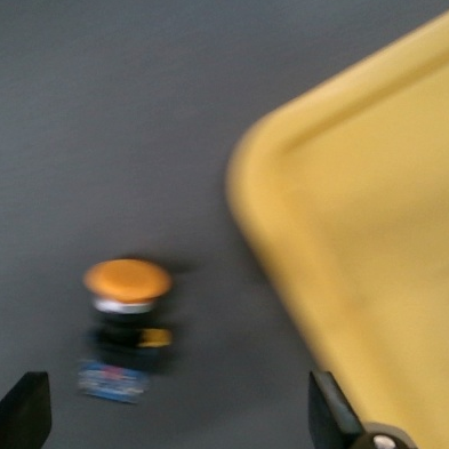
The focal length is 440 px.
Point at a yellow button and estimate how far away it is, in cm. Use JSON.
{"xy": [129, 281], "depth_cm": 23.6}
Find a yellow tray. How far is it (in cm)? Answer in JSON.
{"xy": [387, 192], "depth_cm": 23.3}
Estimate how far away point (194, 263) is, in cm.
25.3
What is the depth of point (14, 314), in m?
0.269
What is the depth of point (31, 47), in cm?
22.5
